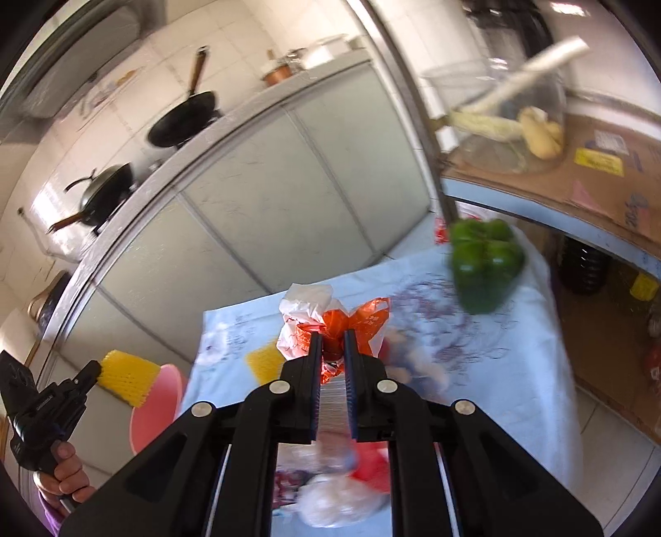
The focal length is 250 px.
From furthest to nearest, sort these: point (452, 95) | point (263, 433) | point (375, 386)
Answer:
point (452, 95), point (375, 386), point (263, 433)

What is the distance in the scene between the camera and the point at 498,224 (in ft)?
0.609

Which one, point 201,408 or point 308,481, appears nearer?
point 201,408

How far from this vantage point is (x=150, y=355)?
683mm

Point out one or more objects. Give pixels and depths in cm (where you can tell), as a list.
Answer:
- green bell pepper (483, 264): 17.6 cm
- floral cloth (475, 359): 19.6 cm
- pink bin (159, 409): 42.4 cm
- net (128, 376)

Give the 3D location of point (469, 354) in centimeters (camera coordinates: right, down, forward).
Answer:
(12.7, 7.6, 20.3)

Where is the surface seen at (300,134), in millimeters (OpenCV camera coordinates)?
(-93, -414, 680)

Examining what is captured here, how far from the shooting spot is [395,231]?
3.330ft

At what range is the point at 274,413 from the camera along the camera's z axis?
2.65 inches

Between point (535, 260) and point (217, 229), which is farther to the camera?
point (217, 229)

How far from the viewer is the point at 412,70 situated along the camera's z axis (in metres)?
0.265

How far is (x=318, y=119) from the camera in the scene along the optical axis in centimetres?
68.4

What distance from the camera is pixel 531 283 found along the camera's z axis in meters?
0.200

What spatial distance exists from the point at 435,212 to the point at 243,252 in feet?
2.779

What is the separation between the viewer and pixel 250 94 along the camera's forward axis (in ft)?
3.251

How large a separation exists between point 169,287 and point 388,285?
2.173ft

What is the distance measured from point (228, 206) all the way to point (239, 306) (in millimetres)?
371

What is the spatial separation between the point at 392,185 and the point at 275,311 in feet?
2.449
